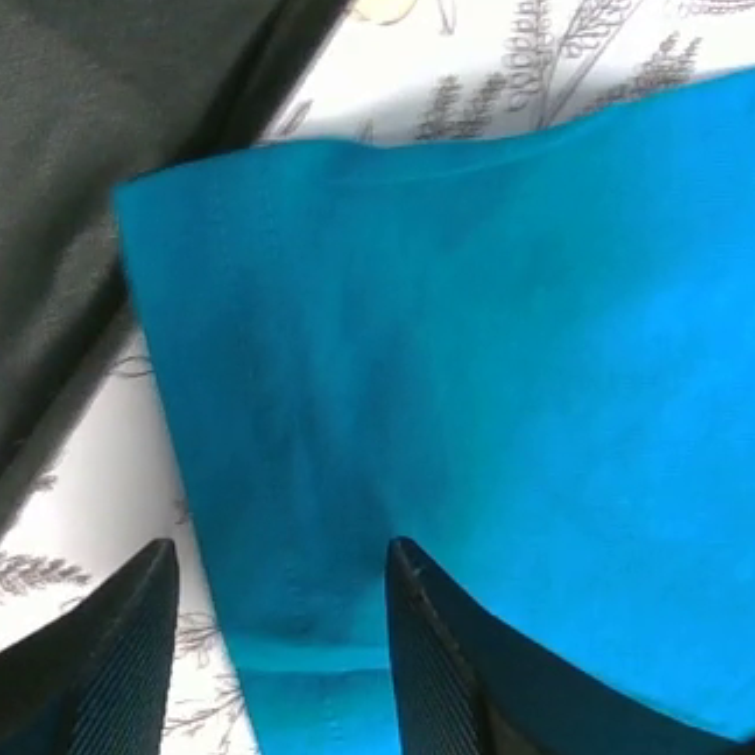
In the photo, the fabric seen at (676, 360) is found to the right of the gripper.
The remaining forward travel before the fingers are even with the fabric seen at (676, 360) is 2.5 cm.
